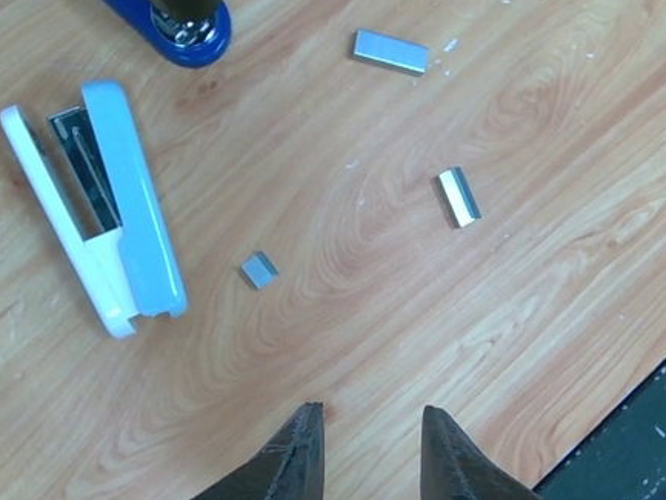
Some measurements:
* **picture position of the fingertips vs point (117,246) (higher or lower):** lower
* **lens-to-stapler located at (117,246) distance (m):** 0.284
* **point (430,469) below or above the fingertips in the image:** below
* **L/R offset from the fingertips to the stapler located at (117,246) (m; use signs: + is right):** -0.110
